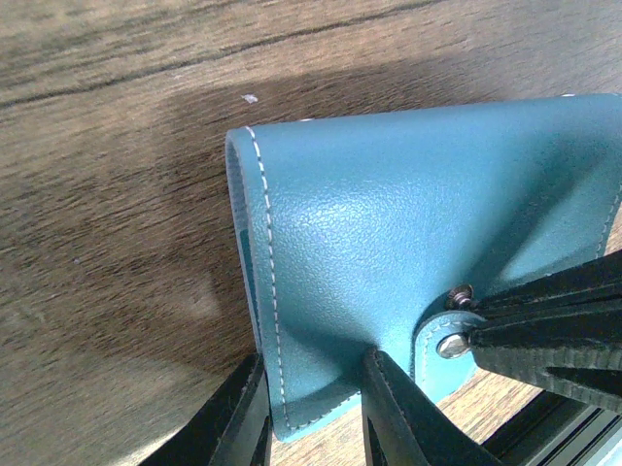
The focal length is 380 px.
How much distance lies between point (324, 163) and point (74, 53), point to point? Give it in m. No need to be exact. around 0.04 m
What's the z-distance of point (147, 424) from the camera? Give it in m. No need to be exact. around 0.09 m
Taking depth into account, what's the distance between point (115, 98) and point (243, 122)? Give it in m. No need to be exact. around 0.02 m
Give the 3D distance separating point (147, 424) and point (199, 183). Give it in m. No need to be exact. around 0.06 m
